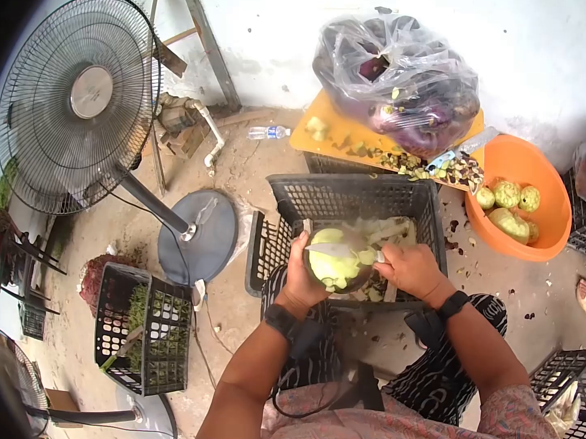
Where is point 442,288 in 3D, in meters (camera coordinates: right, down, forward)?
(0.215, 0.103, 0.309)

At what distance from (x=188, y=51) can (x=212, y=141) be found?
21.79 inches

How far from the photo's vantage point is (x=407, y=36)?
0.477 meters

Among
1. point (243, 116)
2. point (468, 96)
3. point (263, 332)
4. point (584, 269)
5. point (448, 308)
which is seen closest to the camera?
point (448, 308)

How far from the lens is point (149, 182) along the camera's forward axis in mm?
1275

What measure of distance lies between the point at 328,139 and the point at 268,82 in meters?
0.664

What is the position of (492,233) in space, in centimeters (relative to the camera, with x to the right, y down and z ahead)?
(58.6, 3.9, 57.3)

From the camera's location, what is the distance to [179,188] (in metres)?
1.200

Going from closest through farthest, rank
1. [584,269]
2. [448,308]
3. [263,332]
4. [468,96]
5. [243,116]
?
[448,308] → [263,332] → [468,96] → [584,269] → [243,116]

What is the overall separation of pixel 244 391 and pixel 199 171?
110.5 cm

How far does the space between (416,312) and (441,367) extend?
0.113 metres

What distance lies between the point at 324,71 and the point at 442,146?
14.70 inches

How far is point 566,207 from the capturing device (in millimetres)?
507

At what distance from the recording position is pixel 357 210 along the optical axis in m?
0.865

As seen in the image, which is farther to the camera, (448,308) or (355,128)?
(355,128)

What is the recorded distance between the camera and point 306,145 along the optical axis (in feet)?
2.413

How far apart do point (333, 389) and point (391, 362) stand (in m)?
0.418

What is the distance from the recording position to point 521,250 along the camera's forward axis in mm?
532

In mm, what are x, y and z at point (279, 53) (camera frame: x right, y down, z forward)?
(-105, -749, 963)

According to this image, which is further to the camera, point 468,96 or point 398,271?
point 468,96

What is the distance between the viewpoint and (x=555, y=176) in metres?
0.563

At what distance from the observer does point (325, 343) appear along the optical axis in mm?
410
